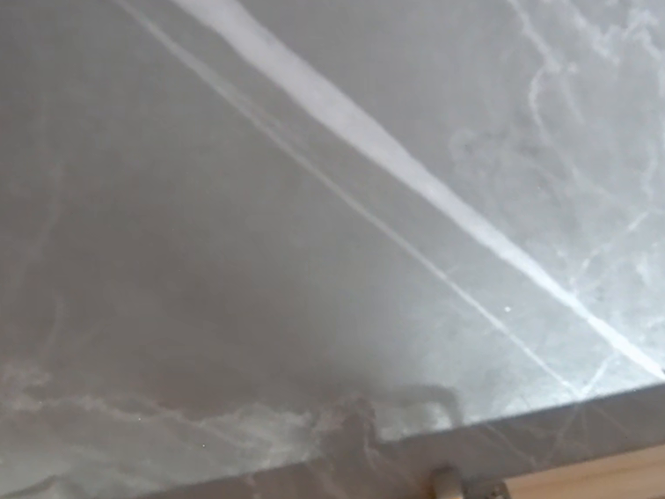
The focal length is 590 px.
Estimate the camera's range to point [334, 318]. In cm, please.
Looking through the camera, point [334, 318] is about 9cm away.
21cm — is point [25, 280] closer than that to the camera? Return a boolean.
true
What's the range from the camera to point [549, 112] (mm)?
The range from the camera to point [549, 112] is 84mm.
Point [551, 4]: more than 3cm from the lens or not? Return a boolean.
true
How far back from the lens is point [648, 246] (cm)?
Point [648, 246] appears at a camera distance of 9cm.
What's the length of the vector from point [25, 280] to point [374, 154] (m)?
The real-world distance between point [25, 280] and point [374, 154] is approximately 0.05m.
